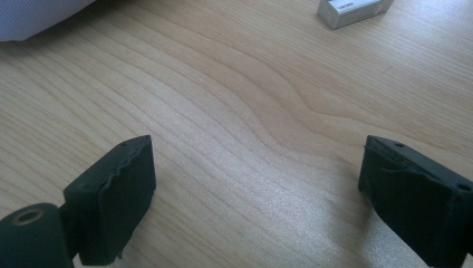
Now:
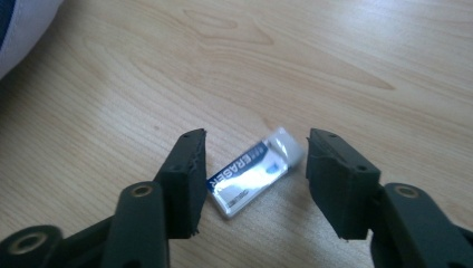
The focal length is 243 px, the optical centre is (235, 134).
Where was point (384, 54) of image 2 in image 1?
out of view
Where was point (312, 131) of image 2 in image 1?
on the gripper
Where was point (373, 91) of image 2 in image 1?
out of view
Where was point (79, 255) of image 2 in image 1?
on the gripper
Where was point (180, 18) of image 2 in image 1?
out of view
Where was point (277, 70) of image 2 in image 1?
out of view
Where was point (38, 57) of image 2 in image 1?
out of view
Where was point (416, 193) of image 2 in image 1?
on the gripper
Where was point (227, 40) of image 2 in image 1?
out of view
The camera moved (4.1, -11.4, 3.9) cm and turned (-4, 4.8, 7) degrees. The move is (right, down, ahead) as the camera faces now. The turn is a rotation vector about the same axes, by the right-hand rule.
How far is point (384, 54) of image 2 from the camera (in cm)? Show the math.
Match in image 1: out of view, so can't triangulate
Estimated depth ≈ 14.3 cm
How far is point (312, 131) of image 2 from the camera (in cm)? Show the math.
Match in image 1: it moves with the camera, so can't triangulate
Estimated depth ≈ 10.0 cm
